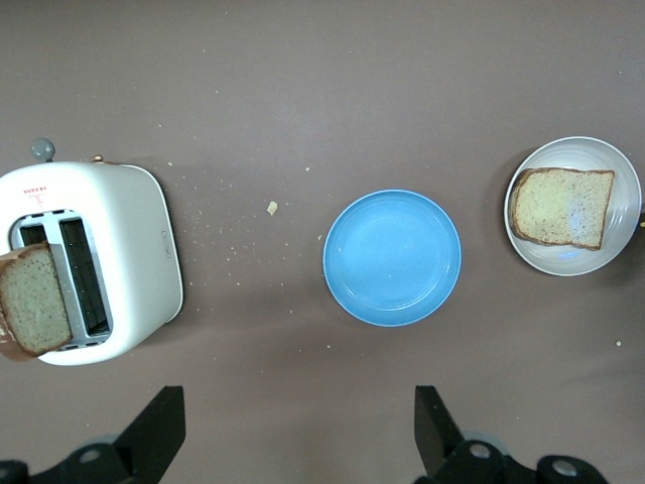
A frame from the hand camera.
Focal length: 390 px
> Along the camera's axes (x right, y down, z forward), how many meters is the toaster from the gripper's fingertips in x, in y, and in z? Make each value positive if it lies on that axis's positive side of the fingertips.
(-0.228, -0.098, 0.244)
